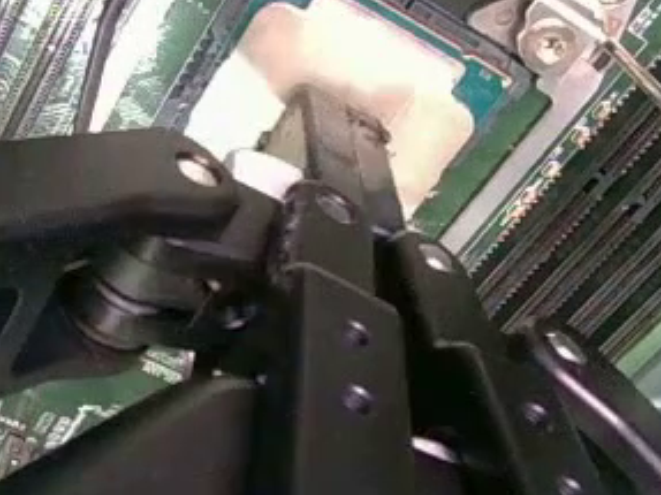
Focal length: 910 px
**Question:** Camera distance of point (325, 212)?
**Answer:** Around 0.120 meters.

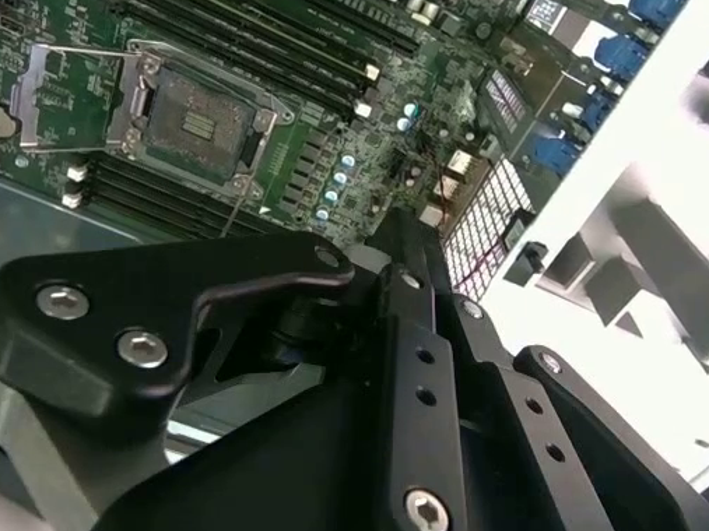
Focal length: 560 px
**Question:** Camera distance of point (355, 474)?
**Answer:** Around 0.073 meters.

